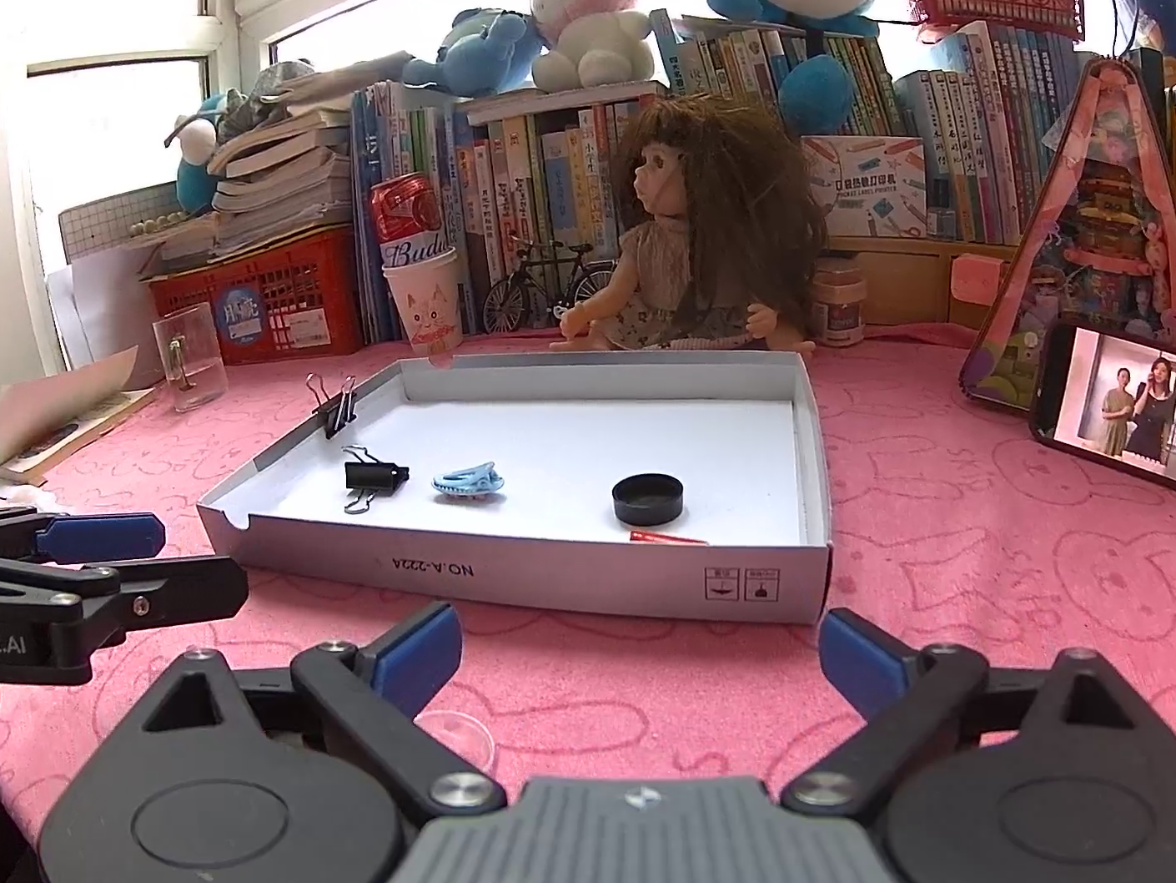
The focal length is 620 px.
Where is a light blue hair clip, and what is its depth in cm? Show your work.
Pixel: (470, 481)
Endpoints: (438, 494), (501, 476)
Apparent size = sqrt((501 - 438)^2 + (494 - 476)^2) = 66 px
Physical size ≈ 3.5 cm
Distance = focal length * physical size / apparent size = 620 * 3.5 / 66 = 32.9 cm
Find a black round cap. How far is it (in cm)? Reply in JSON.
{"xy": [647, 498], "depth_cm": 29.7}
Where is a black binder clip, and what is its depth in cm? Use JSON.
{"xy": [374, 477], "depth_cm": 32.1}
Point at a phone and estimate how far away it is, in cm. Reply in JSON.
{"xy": [1154, 415], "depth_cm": 27.4}
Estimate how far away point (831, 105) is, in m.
0.486
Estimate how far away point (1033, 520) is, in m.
0.261
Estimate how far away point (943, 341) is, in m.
0.512
